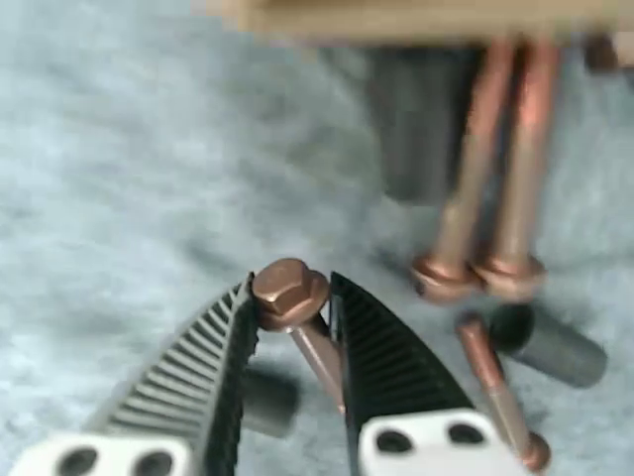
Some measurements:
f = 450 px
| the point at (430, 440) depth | 7.3 cm |
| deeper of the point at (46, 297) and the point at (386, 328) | The point at (46, 297) |
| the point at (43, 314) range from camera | 14.1 cm |
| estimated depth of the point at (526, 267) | 12.9 cm |
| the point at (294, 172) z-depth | 11.8 cm |
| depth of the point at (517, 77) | 11.2 cm |
